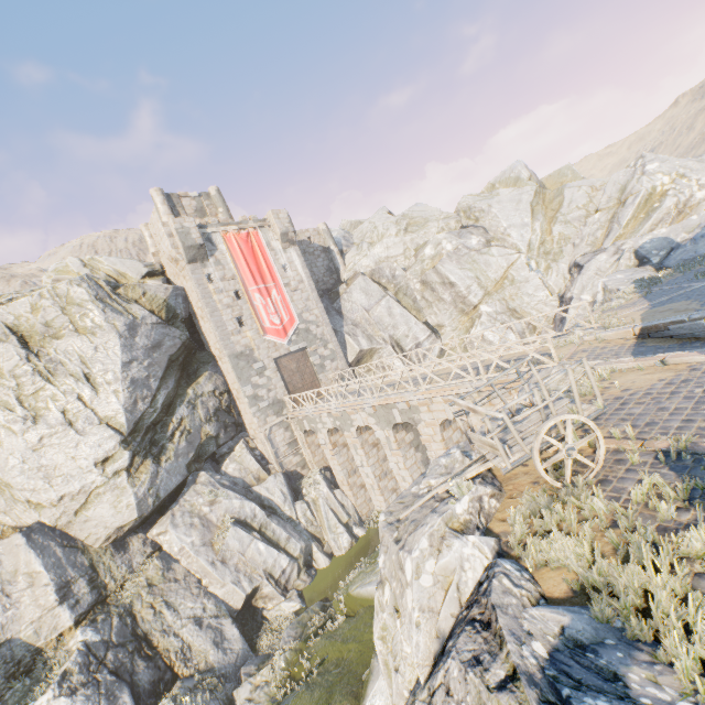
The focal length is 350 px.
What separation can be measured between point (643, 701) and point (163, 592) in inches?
802

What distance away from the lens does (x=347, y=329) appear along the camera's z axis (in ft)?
102

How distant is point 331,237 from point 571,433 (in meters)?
32.0

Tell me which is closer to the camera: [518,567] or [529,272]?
[518,567]

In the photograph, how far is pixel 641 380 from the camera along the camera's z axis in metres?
8.37

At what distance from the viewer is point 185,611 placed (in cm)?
1675

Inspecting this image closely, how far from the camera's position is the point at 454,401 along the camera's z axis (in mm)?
6977

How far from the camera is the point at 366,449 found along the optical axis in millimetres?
20484

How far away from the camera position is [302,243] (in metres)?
32.8

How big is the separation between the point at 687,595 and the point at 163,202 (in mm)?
33354

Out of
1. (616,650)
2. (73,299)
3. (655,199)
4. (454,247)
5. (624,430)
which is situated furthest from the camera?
(454,247)

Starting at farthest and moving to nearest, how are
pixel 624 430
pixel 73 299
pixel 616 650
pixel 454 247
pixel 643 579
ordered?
pixel 454 247
pixel 73 299
pixel 624 430
pixel 643 579
pixel 616 650

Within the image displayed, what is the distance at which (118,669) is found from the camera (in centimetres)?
1416

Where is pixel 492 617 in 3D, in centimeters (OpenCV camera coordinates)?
(149, 282, 375)

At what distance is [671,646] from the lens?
288 cm

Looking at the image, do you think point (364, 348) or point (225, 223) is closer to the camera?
point (225, 223)

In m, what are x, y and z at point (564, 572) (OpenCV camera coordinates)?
(2.59, 2.69, 4.31)

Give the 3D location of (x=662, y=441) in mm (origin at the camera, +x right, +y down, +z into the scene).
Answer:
(5141, 1470, 5844)

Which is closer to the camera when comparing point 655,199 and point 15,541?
point 15,541

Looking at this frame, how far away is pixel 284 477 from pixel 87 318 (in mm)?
14966

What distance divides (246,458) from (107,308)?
1227cm

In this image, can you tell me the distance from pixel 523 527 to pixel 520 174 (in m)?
35.9

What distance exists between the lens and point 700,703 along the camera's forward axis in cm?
263
